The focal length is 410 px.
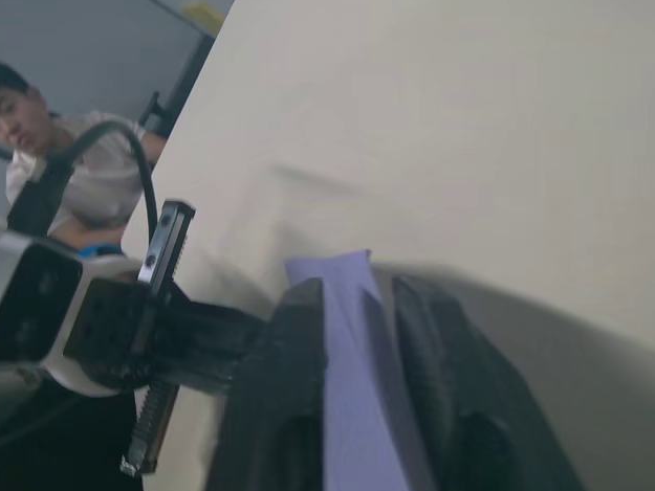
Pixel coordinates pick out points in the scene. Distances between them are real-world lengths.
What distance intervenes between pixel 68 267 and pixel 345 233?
11.1cm

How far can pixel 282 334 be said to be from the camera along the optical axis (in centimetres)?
7.3

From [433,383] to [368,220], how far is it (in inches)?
4.22

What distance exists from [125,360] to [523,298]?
14.8 centimetres

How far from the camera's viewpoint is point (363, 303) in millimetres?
125

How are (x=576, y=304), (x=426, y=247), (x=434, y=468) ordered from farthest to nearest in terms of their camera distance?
1. (x=426, y=247)
2. (x=576, y=304)
3. (x=434, y=468)

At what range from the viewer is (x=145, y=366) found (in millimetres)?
172

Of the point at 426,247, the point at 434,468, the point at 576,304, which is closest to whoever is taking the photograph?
the point at 434,468

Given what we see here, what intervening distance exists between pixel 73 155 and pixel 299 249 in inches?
4.14

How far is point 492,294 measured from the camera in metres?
0.110

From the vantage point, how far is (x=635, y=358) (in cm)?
8.2

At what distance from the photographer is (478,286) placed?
0.114 metres

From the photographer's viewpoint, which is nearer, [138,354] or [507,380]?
[507,380]

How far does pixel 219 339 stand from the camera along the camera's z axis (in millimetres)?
166

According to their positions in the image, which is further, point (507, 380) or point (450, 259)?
point (450, 259)

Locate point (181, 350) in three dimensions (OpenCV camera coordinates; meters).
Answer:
(-0.062, 0.045, 0.174)

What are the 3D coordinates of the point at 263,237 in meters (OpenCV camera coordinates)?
(-0.038, -0.005, 0.246)

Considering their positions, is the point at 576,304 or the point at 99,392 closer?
the point at 576,304

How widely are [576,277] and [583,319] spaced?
0.010m

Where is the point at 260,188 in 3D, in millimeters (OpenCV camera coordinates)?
(-45, -38, 276)

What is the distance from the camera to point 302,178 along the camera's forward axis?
236 millimetres

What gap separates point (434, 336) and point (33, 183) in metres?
0.160

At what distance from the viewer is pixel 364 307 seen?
4.85 inches
